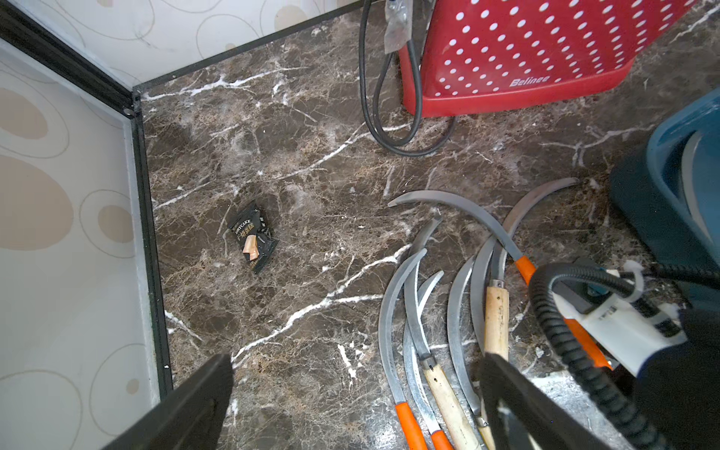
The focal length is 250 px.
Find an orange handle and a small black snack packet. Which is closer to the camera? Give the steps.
Orange handle: pixel (411, 428), depth ≈ 27.9 cm
Small black snack packet: pixel (251, 228), depth ≈ 32.9 cm
Compare the depths: 27.9 < 32.9
Answer: orange handle
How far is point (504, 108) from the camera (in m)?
0.333
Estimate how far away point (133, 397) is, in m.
0.343
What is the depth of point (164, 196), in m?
0.378
